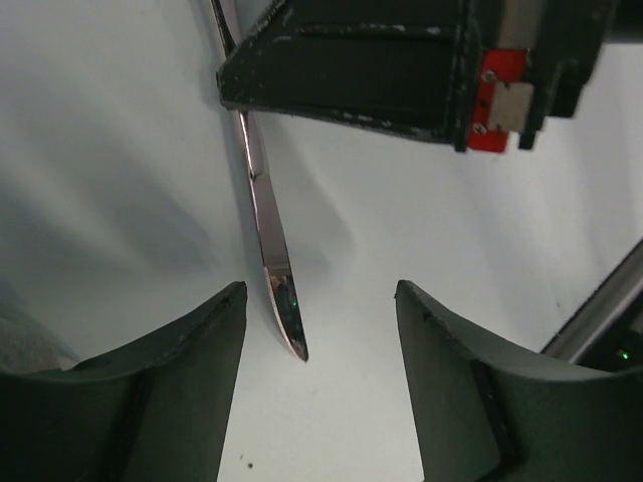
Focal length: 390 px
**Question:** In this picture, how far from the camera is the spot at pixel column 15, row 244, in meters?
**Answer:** 0.125 m or so.

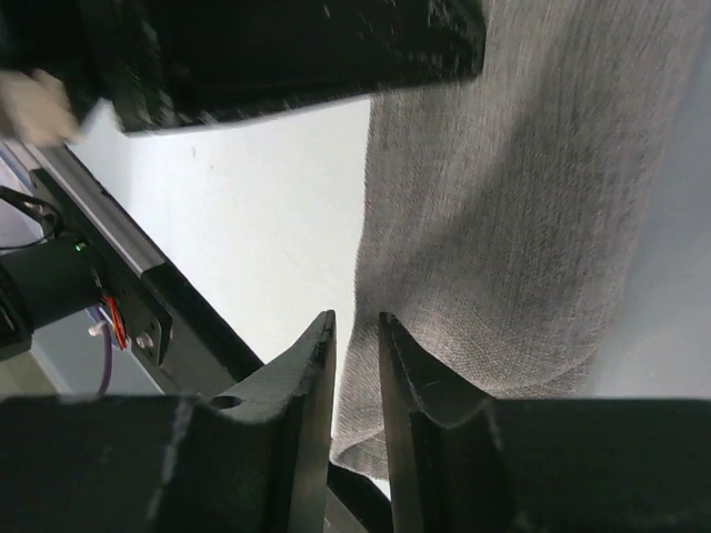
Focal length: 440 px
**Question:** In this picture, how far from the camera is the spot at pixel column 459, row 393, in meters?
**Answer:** 0.078 m or so.

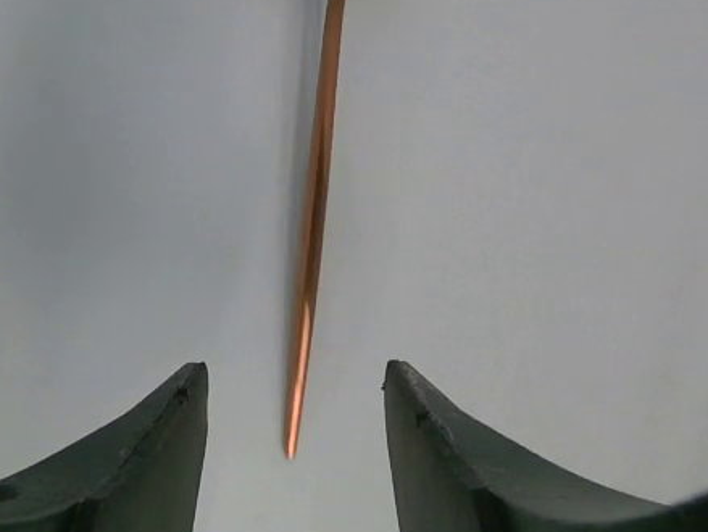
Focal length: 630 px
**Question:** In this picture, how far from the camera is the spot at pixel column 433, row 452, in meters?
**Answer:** 0.098 m or so.

